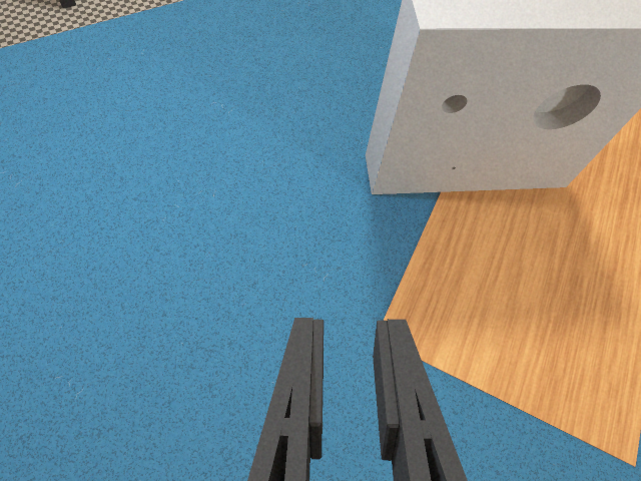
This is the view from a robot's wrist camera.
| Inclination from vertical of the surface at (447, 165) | 0 degrees |
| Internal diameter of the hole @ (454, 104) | 2.1 cm |
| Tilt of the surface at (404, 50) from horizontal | 90 degrees |
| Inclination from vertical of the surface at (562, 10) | 90 degrees |
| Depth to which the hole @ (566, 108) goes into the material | 2.1 cm |
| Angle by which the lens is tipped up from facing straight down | 28 degrees |
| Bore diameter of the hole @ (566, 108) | 5.3 cm |
